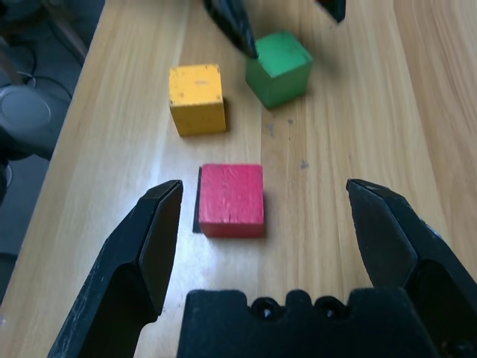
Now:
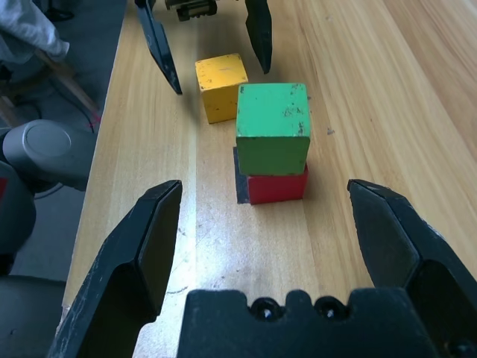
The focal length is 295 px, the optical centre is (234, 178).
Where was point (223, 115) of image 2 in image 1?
[195, 129]
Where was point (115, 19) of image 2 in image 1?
out of view
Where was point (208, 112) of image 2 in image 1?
[178, 125]
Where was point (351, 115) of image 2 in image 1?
[330, 148]
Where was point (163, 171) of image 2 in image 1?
[123, 182]
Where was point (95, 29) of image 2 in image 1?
out of view
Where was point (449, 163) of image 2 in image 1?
hidden
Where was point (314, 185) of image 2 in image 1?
[274, 223]
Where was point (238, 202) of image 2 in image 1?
[193, 230]
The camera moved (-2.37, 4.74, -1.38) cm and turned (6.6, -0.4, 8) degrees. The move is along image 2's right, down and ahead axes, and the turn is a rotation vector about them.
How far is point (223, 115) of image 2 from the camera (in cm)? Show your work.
Same point in image 1: (195, 129)
Lens distortion: small
Corrected for the turn = (195, 129) rotated by (-6.6, 0.4, -8) degrees = (194, 169)
Shift in y = 169 - 115 = 54 px
Pixels from centre = 169 - 178 = -9 px
Depth = (focal length * move down - pixels from centre * move ahead) / shift = (295 * 4.74 - (-9) * (-1.38)) / 54 = (1398.3 - 12.42) / 54 = 1385.88 / 54 = 25.7 cm
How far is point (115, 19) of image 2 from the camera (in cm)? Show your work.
Same point in image 1: out of view, so can't triangulate
Estimated depth ~ 172.0 cm
